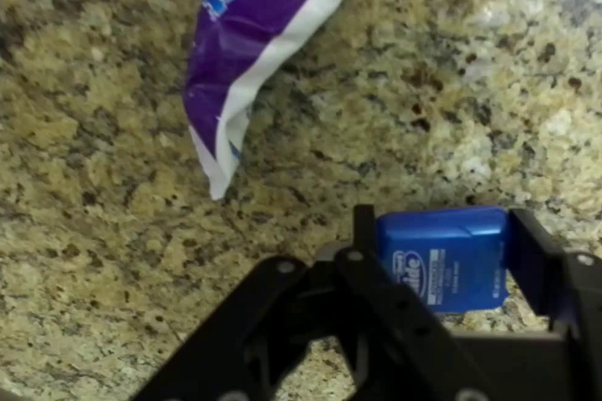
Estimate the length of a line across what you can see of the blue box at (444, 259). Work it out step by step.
True size ~ 3.8 cm
Edge pixels: (441, 210), (449, 312)
Size in pixels = sqrt((449 - 441)**2 + (312 - 210)**2) = 102 px
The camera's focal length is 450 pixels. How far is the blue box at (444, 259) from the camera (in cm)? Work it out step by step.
Depth = focal length * true size / size in pixels = 450 * 3.8 / 102 = 16.8 cm
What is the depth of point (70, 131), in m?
0.200
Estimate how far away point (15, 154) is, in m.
0.209
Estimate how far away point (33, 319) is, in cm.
25.3
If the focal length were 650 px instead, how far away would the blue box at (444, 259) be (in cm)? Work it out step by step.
Depth = focal length * true size / size in pixels = 650 * 3.8 / 102 = 24.2 cm
